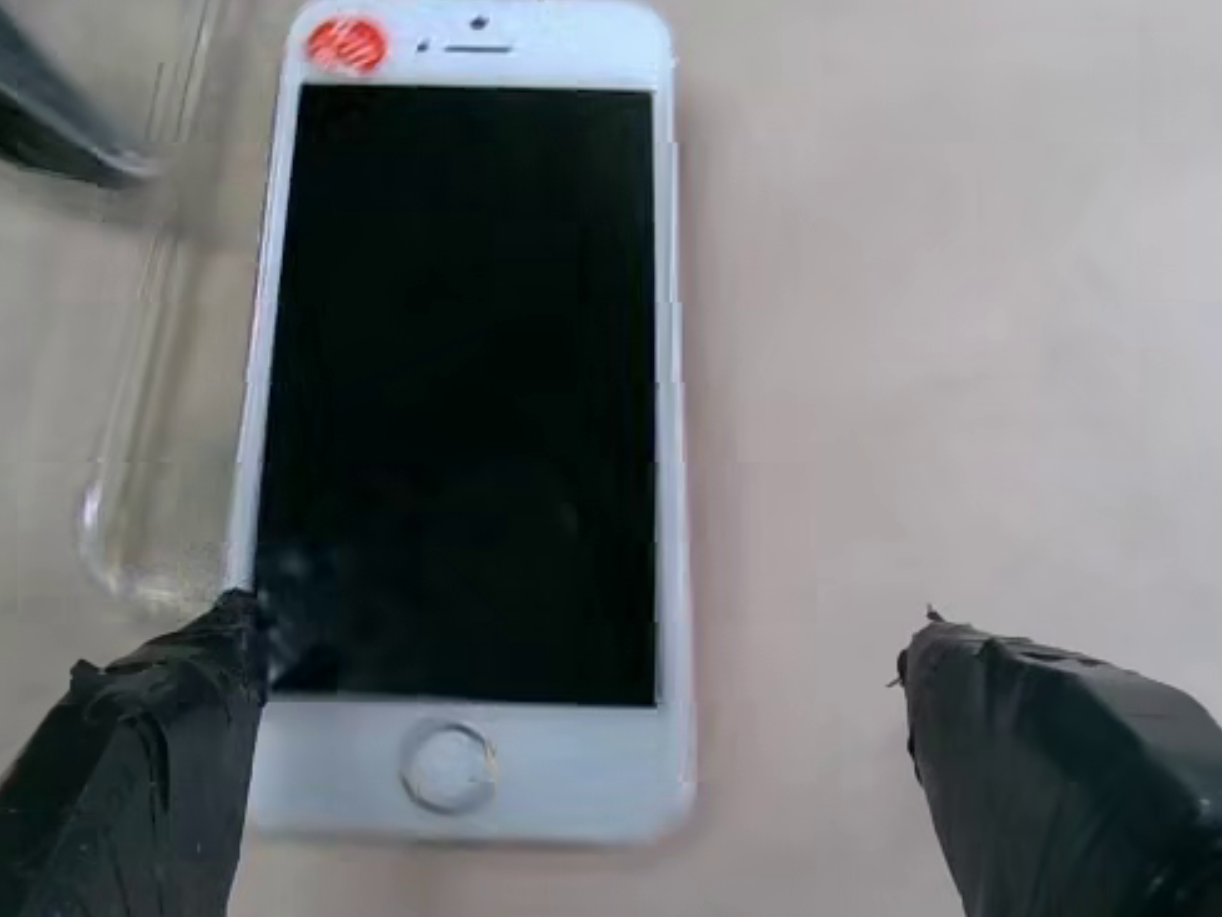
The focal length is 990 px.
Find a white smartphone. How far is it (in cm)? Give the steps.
Pixel: (456, 543)
Opposite edges: (246, 418), (680, 418)
Span in the image = 680 - 246 = 434 px
Physical span ≈ 5.6 cm
Depth = focal length × physical span / span in the image = 990 × 5.6 / 434 = 12.8 cm
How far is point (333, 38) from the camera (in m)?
0.135
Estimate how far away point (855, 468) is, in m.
0.130
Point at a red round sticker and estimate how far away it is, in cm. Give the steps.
Pixel: (351, 43)
Opposite edges: (308, 46), (386, 46)
Span in the image = 386 - 308 = 78 px
Physical span ≈ 1.1 cm
Depth = focal length × physical span / span in the image = 990 × 1.1 / 78 = 14.0 cm
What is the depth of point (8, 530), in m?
0.130
